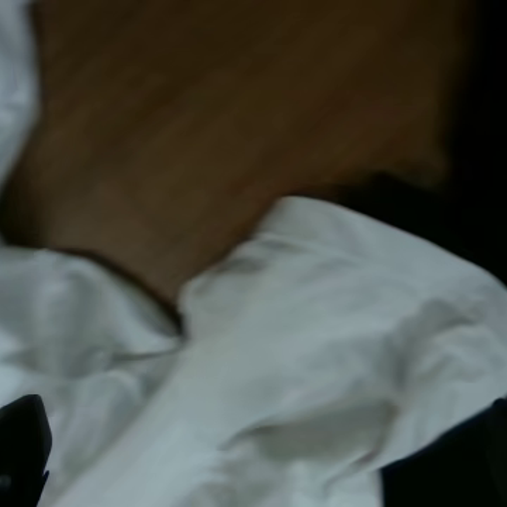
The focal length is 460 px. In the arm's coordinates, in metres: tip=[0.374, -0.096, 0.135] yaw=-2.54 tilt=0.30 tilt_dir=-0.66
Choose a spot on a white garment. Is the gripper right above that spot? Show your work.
White garment: pixel (361, 338)
Where the gripper would land: (304, 279)
Error right in the picture: about 0.030 m
Error up in the picture: about -0.030 m
Picture right, in the arm's axes = (cos(yaw), sin(yaw)) = (cos(-2.54), sin(-2.54)) = (-0.824, -0.566)
Picture up, in the arm's axes = (-sin(yaw), cos(yaw)) = (0.566, -0.824)
Move = error right * picture right + error up * picture up = 0.030 * (-0.824, -0.566) + (-0.030) * (0.566, -0.824) = (-0.042, 0.008) m
Target = tip + move = (0.374, -0.096) + (-0.042, 0.008) = (0.332, -0.088) m
Distance to move = sqrt((-0.042)^2 + 0.008^2) = 0.043 m
Lined up (within 0.02 m)? 0.043 >= 0.02, so no
